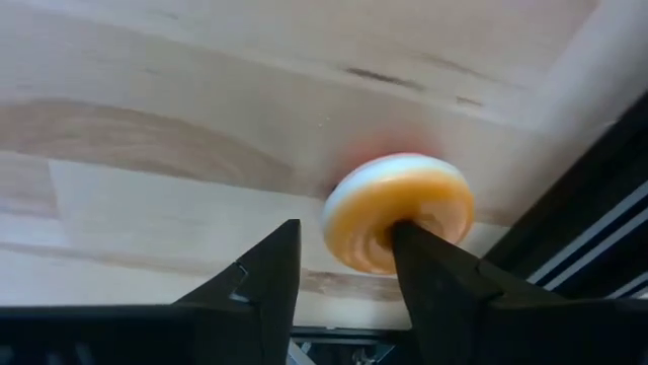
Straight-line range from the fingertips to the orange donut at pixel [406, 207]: 2.0 centimeters.
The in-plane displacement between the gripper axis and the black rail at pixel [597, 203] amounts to 9.7 centimeters right and 0.3 centimeters up.
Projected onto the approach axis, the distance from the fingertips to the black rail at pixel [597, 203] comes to 2.0 centimeters.
